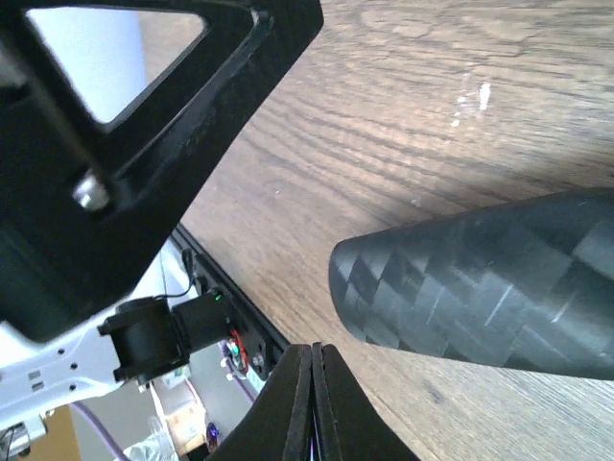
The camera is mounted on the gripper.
Camera-wise, the point at column 414, row 371 or the point at column 29, row 290, which is closer?
The point at column 29, row 290.

From where this photo was taken, how far away is the point at column 298, row 105?
About 26.8 cm.

Which sits in front relative to the camera, the point at column 35, row 207 or the point at column 92, row 107?
The point at column 35, row 207.

The point at column 29, row 290 to the point at column 222, row 402, how far?
About 66.8 cm.

i need the depth for the point at column 222, row 402
About 65.3 cm.

